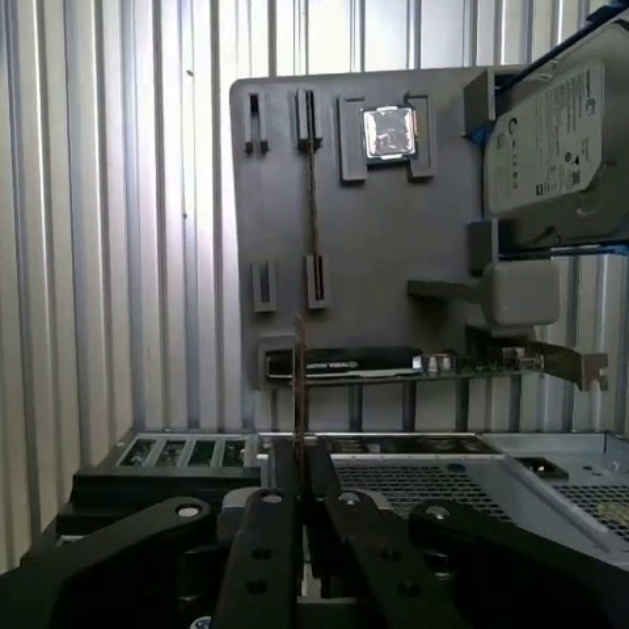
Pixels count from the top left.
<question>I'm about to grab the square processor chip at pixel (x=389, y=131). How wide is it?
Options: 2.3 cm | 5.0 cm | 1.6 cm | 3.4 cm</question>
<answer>3.4 cm</answer>
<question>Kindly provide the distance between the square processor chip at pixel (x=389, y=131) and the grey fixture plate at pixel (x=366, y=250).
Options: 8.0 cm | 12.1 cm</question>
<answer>8.0 cm</answer>
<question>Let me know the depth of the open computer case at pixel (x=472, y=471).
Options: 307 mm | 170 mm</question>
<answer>307 mm</answer>
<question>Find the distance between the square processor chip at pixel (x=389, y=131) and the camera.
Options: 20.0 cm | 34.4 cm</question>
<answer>34.4 cm</answer>
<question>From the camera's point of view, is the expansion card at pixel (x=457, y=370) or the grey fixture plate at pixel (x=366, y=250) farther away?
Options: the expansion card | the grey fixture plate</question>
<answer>the grey fixture plate</answer>
